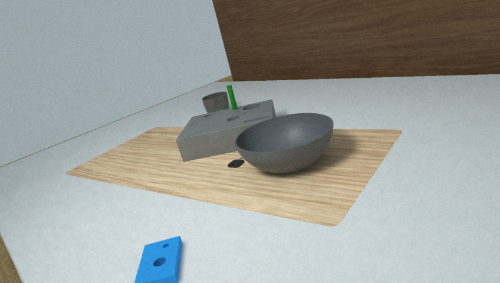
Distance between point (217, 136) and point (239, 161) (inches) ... 3.0
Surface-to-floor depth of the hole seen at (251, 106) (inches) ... 0.4
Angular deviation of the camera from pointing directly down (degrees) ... 70
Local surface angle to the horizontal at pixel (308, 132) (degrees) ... 55
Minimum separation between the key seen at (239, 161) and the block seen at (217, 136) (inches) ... 0.8
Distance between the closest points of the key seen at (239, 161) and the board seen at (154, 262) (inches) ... 7.4
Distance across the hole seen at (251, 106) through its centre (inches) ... 1.5
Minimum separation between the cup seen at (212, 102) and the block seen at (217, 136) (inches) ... 3.9
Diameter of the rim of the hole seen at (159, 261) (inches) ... 0.6
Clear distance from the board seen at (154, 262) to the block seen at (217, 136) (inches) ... 10.0
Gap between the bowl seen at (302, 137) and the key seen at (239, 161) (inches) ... 1.1
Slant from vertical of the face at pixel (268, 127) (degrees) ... 19
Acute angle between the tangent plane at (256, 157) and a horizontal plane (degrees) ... 77
